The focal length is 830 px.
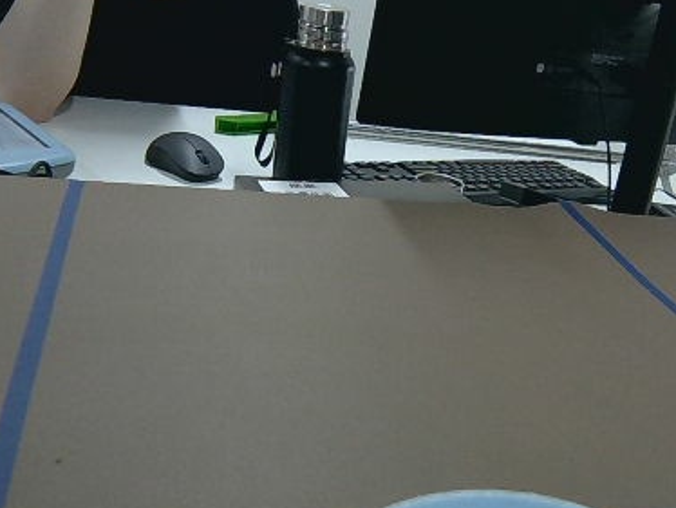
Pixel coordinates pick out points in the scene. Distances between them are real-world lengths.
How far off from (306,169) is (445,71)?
165 millimetres

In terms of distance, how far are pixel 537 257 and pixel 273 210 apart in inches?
7.80

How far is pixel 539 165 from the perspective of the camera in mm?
1177

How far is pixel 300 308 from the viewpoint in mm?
484

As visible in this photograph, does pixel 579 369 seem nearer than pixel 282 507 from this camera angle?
No

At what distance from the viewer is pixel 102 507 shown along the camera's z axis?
1.026 feet

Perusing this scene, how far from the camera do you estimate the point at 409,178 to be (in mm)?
1037

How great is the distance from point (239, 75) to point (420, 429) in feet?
3.218

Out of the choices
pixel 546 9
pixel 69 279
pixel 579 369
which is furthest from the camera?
pixel 546 9

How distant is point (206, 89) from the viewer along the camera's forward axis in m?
1.274

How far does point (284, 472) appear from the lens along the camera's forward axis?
13.44 inches

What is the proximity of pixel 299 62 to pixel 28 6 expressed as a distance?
443 mm

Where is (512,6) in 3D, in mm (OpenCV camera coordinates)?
(161, -228, 769)

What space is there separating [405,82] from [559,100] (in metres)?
0.169

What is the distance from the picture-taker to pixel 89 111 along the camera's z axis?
46.90 inches

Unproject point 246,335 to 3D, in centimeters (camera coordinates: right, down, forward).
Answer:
(-4.8, 4.3, 44.7)

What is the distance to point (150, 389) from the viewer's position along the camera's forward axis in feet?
1.278

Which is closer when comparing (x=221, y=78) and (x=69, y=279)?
(x=69, y=279)

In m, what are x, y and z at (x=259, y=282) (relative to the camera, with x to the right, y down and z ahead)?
(-0.047, 0.018, 0.509)

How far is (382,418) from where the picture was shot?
38.7 centimetres

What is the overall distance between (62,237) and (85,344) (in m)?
0.137

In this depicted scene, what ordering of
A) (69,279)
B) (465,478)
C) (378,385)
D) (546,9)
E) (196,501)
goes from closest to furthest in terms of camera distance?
(196,501) < (465,478) < (378,385) < (69,279) < (546,9)

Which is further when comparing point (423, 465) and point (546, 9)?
point (546, 9)
